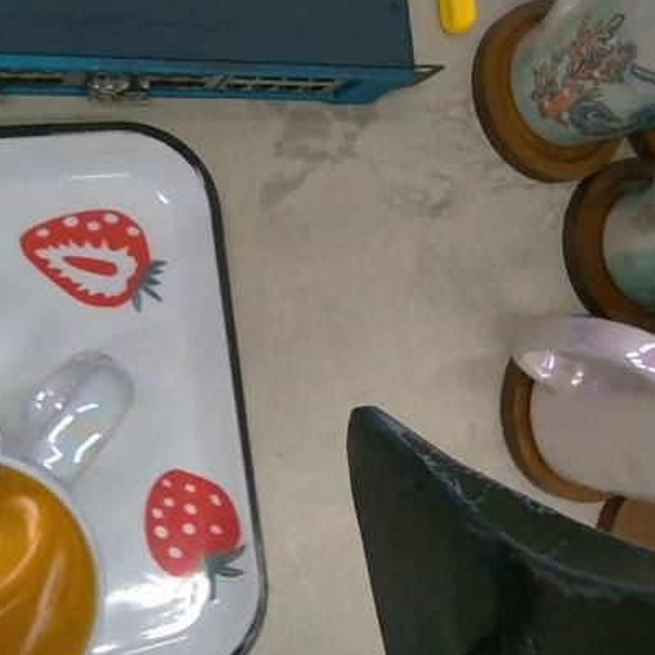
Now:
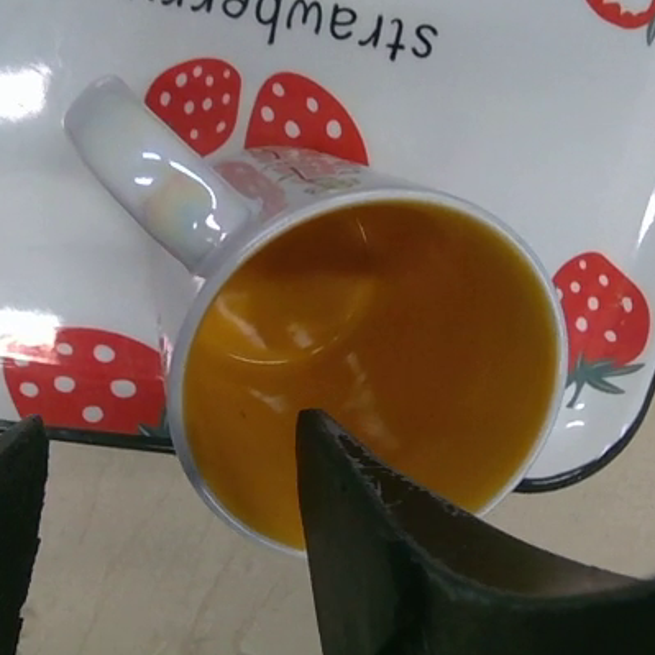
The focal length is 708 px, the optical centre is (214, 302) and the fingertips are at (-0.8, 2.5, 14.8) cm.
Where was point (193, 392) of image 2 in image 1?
out of view
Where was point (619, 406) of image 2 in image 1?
[245, 586]
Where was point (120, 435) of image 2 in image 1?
out of view
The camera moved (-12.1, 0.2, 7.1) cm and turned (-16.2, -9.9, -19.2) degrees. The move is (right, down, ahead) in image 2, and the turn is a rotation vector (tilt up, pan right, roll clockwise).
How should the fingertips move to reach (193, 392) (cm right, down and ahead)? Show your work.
Match in image 1: out of view, so can't triangulate
Depth by eye: about 17.3 cm
Right of the camera = (x - centre x) * depth / focal length = (193 - 214) * 17.3 / 708 = -0.5 cm
Down from the camera = (y - centre y) * depth / focal length = (392 - 302) * 17.3 / 708 = 2.2 cm
From the fingertips = (right, down, depth) - fingertips = (-0.5, 2.2, 17.3) - (-0.8, 2.5, 14.8) = (0.3, -0.3, 2.5) cm
Is that point where the fingertips would close? no
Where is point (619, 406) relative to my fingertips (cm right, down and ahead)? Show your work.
Match in image 1: (245, 586)
Lens distortion: small
Corrected for the turn = (245, 586) rotated by (16.2, 9.9, 19.2) degrees = (303, 392)
Parallax in x = 303 - 619 = -316 px
Pixels from centre = 303 - 214 = 89 px
Depth = (focal length * move right - pixels from centre * move ahead) / parallax = (708 * (-12.1) - 89 * 7.1) / (-316) = (-8566.8 - 631.9) / (-316) = -9198.7 / (-316) = 29.1 cm
Right of the camera: about 16.8 cm
Down from the camera: about 4.3 cm
From the fingertips = (right, down, depth) - fingertips = (16.8, 4.3, 29.1) - (-0.8, 2.5, 14.8) = (17.6, 1.8, 14.3) cm
Is that point where the fingertips would close? no
